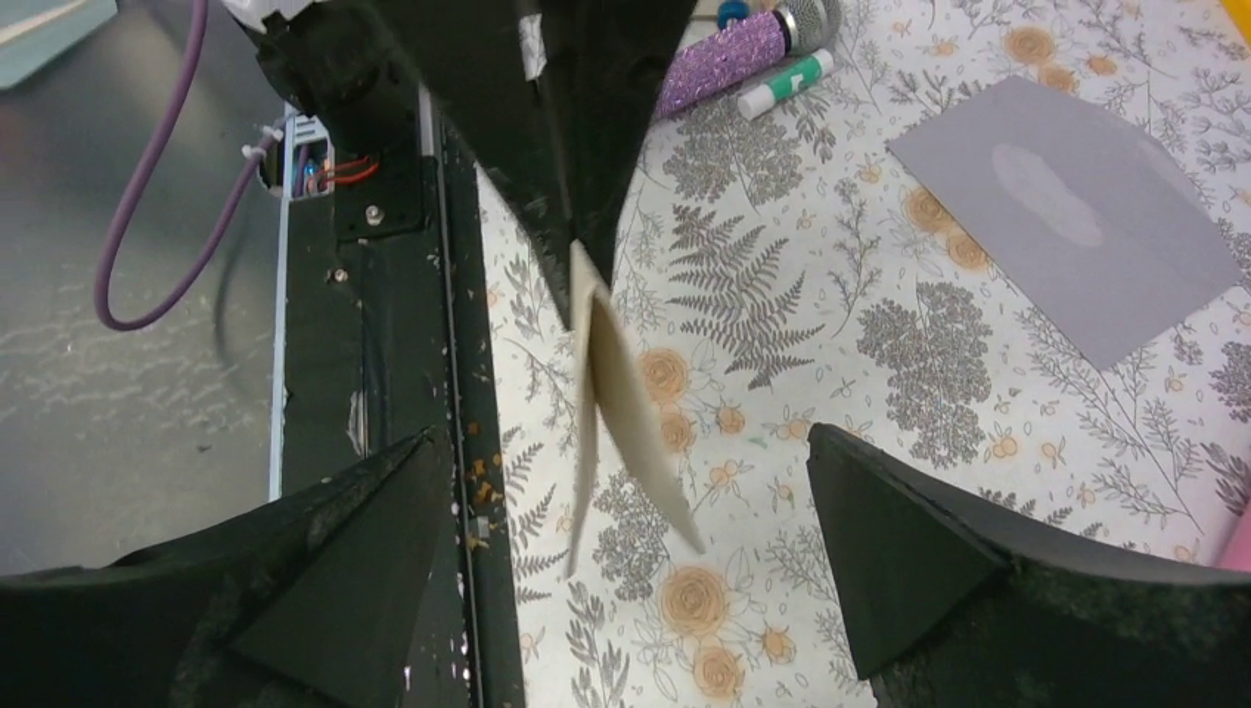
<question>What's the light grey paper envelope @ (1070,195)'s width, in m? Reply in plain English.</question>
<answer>Maybe 0.217 metres.</answer>
